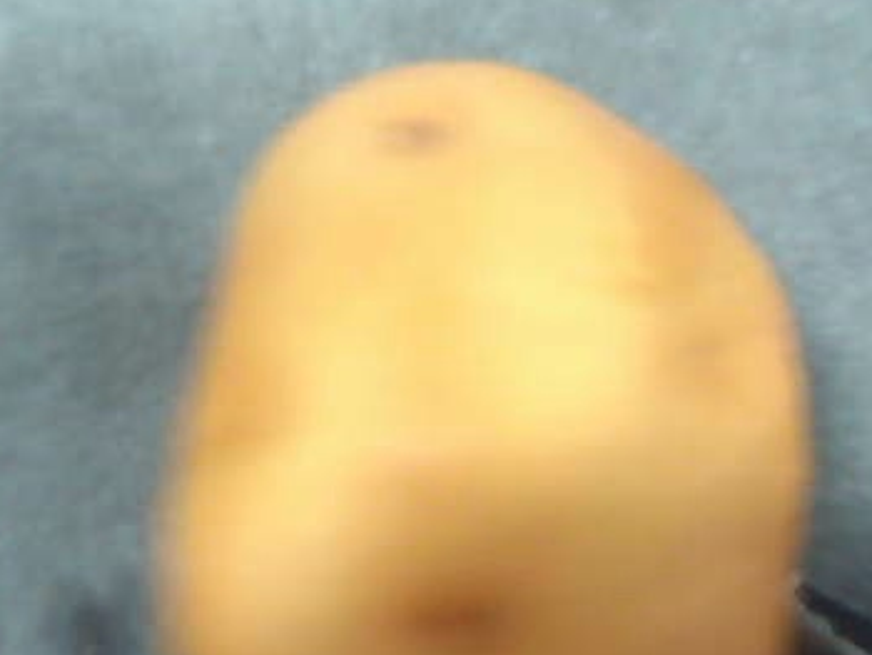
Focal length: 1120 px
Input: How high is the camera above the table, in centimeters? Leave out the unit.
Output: 14.0
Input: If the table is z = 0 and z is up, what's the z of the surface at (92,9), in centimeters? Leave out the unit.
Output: 0.0
